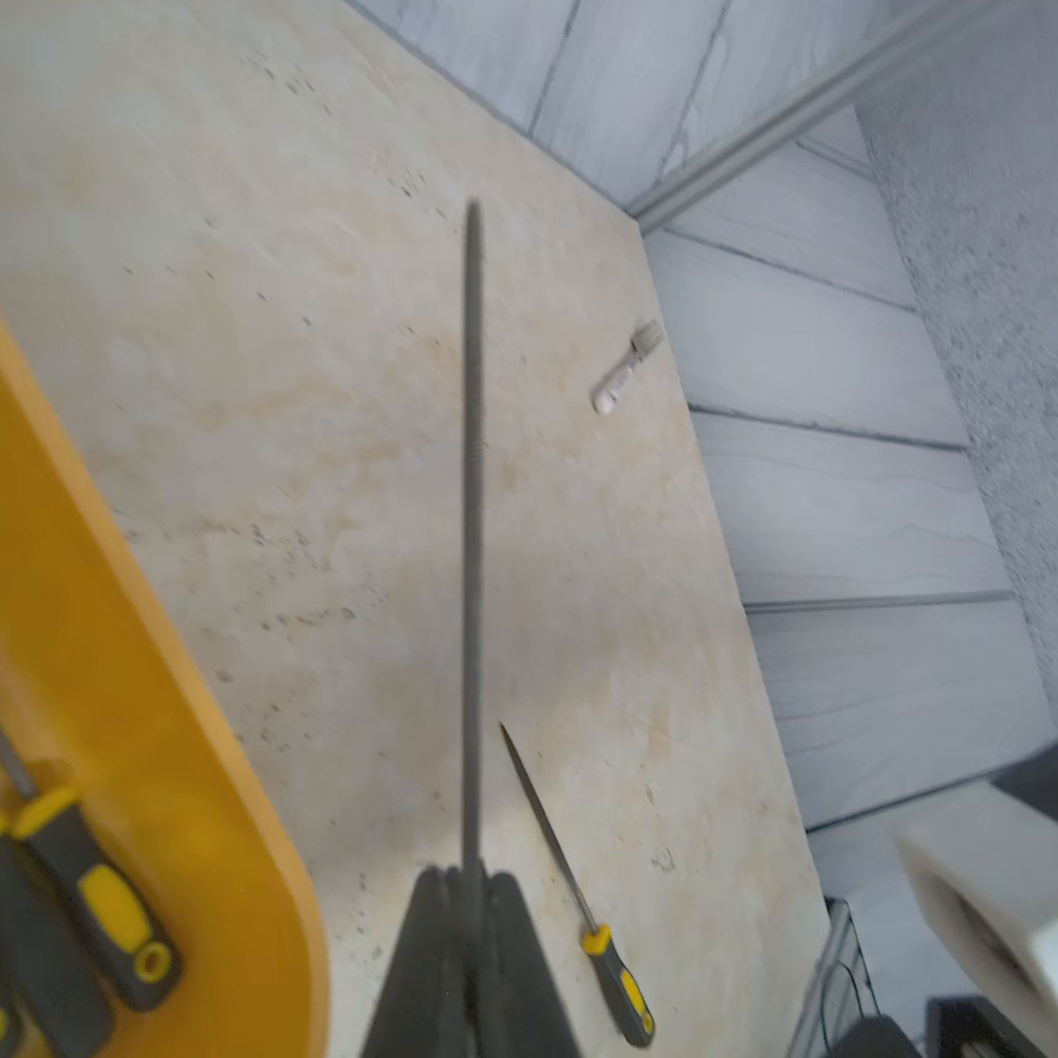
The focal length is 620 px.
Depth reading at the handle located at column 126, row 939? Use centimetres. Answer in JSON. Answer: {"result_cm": 16.0}
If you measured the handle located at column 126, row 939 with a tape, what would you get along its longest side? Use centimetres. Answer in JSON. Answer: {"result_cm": 6.0}
